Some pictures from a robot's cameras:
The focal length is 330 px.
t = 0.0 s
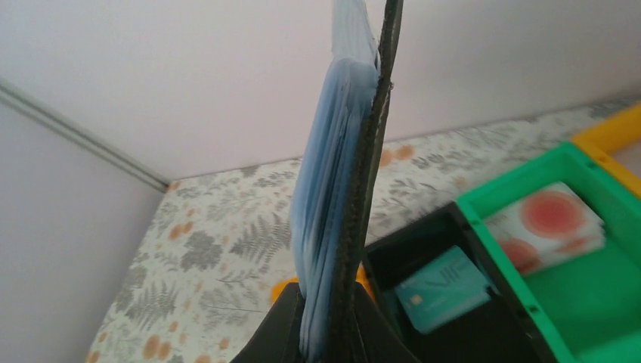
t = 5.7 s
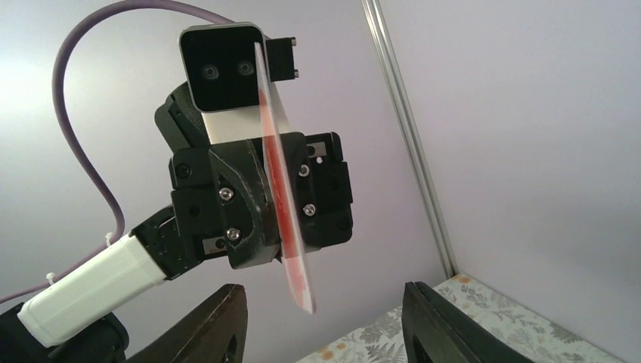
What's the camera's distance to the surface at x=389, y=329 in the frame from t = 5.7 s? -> I'd estimate 78 cm.
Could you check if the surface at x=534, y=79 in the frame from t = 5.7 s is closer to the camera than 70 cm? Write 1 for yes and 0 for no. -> 1
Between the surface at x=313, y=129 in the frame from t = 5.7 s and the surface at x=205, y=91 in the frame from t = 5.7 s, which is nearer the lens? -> It looks like the surface at x=205, y=91 in the frame from t = 5.7 s is nearer.
